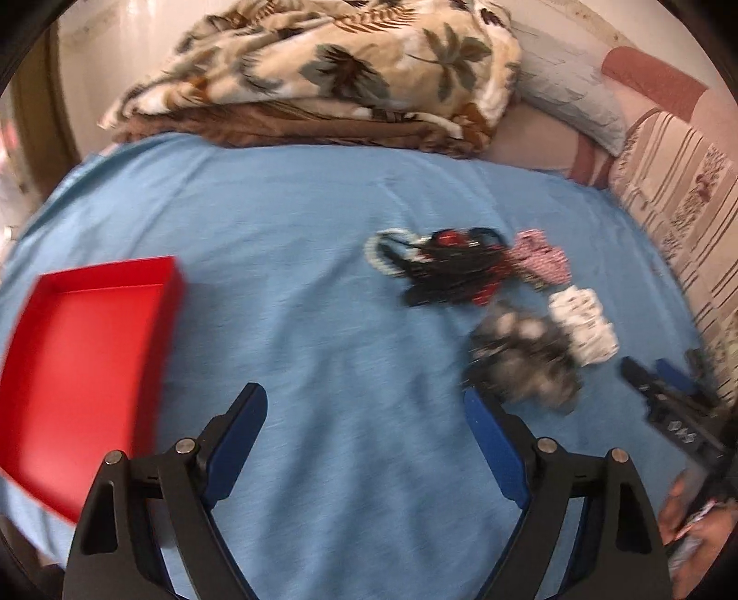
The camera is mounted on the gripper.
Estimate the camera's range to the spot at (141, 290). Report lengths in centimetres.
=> 21.2 centimetres
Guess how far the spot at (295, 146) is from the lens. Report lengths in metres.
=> 0.420 metres
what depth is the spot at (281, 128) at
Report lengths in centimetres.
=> 40.6 centimetres
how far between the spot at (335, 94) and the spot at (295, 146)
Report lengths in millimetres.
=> 114 millimetres
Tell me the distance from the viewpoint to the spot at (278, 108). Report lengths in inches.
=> 15.1 inches
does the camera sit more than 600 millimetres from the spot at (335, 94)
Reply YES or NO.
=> NO
